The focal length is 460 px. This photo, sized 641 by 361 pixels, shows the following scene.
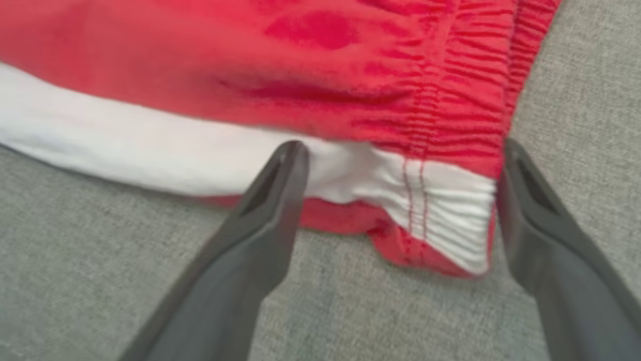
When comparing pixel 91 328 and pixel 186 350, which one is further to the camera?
pixel 91 328

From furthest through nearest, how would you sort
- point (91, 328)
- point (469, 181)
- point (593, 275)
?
point (91, 328)
point (469, 181)
point (593, 275)

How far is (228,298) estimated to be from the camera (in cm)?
7.7

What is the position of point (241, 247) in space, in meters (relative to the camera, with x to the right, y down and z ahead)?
(-0.013, 0.011, 0.083)

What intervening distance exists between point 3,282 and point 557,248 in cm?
14.4

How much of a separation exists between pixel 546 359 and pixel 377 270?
4.3 cm

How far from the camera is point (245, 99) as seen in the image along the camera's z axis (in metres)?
0.133

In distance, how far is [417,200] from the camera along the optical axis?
0.346ft

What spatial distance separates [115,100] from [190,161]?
0.121 ft

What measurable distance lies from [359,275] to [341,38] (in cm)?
6.5

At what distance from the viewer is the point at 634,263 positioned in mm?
99

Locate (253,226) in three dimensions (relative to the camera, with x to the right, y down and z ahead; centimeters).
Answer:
(-1.2, 0.8, 8.6)

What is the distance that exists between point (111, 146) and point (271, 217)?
7.7cm

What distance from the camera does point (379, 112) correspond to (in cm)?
11.1

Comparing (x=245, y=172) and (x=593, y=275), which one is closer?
(x=593, y=275)

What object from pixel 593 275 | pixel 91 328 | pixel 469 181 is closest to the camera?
pixel 593 275

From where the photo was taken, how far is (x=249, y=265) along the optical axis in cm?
8.2

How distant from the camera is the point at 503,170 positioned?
0.094m

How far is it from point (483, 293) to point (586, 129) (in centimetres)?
5.2

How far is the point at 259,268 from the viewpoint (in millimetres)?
85

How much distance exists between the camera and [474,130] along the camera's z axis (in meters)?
0.100

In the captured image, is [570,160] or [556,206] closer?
[556,206]

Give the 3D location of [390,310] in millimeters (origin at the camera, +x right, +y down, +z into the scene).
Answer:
(17, 31, 109)
